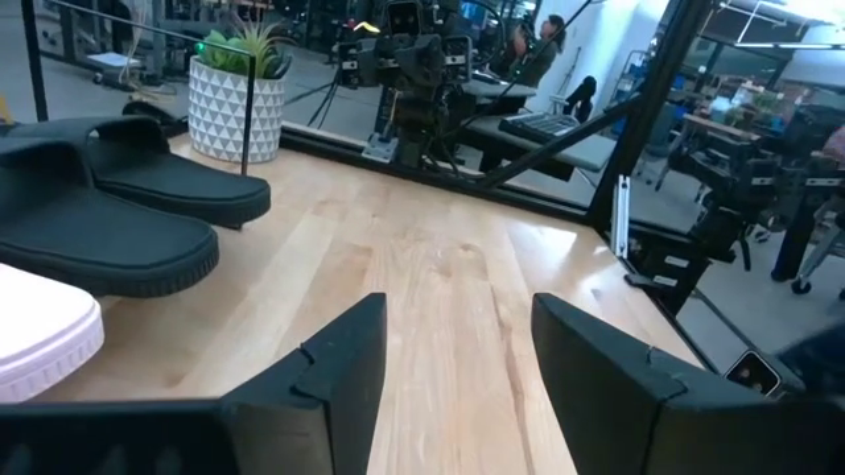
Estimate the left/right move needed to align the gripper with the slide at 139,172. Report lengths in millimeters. 256 millimeters left.
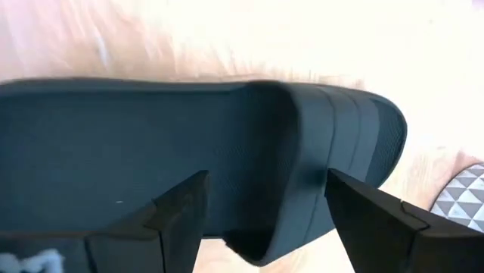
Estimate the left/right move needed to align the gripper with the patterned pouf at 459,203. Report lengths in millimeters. 200 millimeters right.
